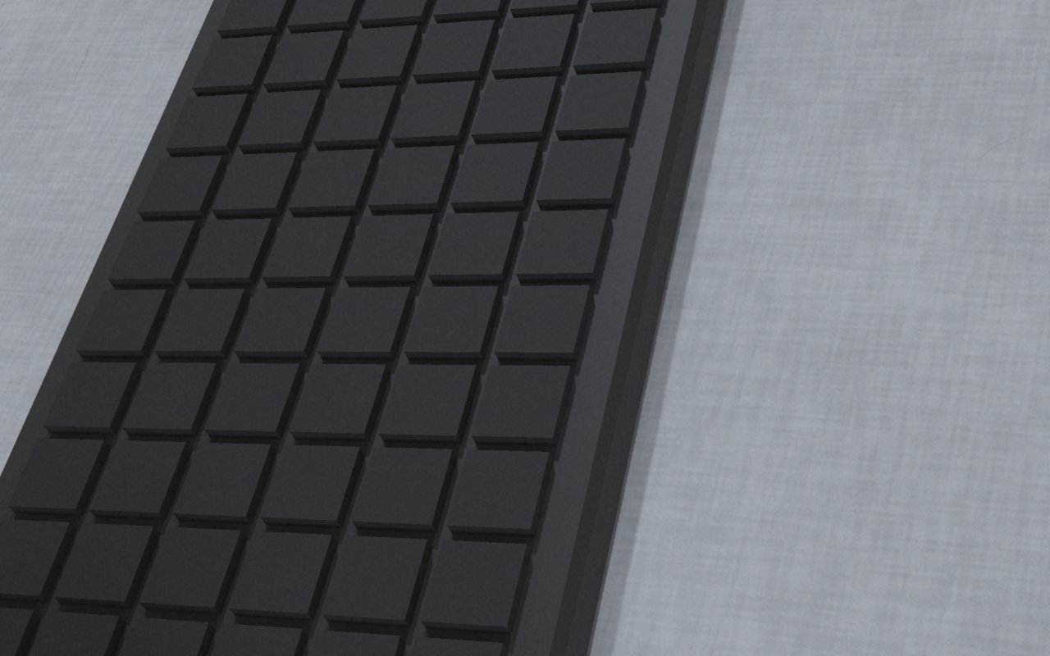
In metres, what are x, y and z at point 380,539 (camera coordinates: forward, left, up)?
(0.309, 0.026, -0.038)

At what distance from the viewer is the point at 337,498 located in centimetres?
31.7

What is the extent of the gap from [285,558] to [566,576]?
5.3cm

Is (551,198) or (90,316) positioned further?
(90,316)

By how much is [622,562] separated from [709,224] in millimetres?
79

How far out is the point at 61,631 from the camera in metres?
0.318

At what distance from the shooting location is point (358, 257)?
354 millimetres

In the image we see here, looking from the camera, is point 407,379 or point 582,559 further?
point 407,379

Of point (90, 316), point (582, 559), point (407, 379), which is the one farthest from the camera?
point (90, 316)

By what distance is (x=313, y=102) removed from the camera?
0.387 m

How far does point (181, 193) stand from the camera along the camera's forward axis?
15.03 inches

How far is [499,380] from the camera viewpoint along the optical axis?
323 millimetres

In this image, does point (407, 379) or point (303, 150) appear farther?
point (303, 150)

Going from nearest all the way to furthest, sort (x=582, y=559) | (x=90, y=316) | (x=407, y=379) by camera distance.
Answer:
1. (x=582, y=559)
2. (x=407, y=379)
3. (x=90, y=316)

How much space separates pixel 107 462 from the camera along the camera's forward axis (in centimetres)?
34.4

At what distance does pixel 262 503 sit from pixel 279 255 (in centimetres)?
6.0

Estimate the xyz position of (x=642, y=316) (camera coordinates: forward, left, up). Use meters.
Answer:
(0.330, -0.023, 0.002)

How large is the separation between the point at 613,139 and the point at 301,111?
0.253ft

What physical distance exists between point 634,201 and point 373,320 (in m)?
0.057

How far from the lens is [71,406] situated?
0.352 metres

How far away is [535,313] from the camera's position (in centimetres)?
33.0

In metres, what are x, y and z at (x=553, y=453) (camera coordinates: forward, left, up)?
(0.313, -0.005, -0.023)

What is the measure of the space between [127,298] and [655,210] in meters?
0.115
